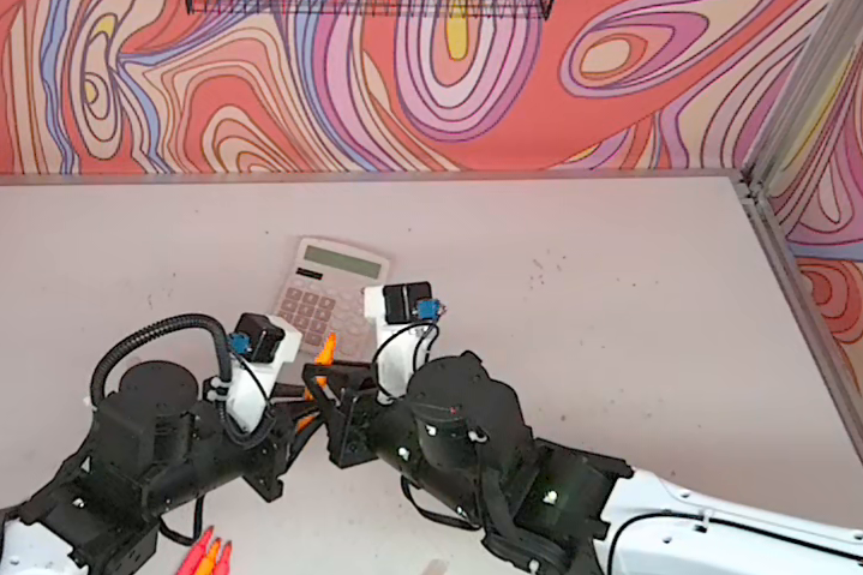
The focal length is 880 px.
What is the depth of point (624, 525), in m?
0.524
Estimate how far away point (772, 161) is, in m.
1.251
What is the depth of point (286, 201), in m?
1.259
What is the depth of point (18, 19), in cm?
108.7
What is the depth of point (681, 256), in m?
1.165
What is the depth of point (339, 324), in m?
1.061
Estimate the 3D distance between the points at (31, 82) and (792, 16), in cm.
97.7
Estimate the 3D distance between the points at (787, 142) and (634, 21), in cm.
31.2
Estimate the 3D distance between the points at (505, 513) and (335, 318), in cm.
50.2
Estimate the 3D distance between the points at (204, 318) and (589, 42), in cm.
76.7
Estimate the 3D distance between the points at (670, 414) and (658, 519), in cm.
51.2
